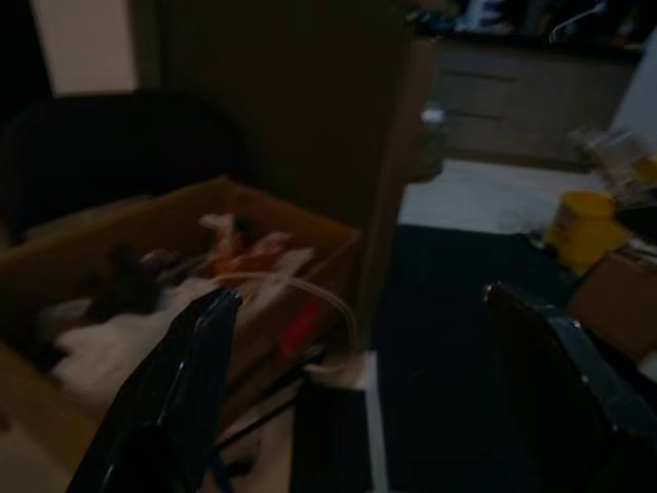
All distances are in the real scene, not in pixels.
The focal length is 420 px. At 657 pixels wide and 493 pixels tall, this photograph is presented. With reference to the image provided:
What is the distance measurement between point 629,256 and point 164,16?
4.340 ft

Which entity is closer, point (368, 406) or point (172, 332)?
point (172, 332)

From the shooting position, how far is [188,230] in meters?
0.735

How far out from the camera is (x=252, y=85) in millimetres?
836

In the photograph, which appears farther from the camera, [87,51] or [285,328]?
[87,51]

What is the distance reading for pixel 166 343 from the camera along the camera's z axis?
0.260 feet

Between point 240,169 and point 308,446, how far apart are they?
607 millimetres

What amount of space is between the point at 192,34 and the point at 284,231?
42.7cm

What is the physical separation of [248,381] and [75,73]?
0.638 metres

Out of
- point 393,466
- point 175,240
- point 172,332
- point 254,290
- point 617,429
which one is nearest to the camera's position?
point 617,429

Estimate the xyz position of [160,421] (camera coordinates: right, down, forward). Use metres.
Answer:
(-0.027, 0.029, 0.065)

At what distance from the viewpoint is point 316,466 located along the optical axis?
86.5 centimetres

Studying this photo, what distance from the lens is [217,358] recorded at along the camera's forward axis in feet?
0.298

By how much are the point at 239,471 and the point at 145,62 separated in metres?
0.807

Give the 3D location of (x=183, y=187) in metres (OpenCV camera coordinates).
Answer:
(-0.275, -0.098, 0.758)

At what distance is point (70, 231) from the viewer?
21.91 inches

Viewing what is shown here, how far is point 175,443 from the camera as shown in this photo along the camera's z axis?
68 mm

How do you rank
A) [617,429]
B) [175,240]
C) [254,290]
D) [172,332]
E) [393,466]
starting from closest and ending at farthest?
[617,429], [172,332], [254,290], [175,240], [393,466]

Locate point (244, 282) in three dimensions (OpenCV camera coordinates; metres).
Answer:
(-0.119, 0.056, 0.556)

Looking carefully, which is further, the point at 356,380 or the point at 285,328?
the point at 356,380

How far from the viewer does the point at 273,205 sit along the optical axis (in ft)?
2.493

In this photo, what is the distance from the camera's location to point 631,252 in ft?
3.931

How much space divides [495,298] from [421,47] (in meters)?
0.798
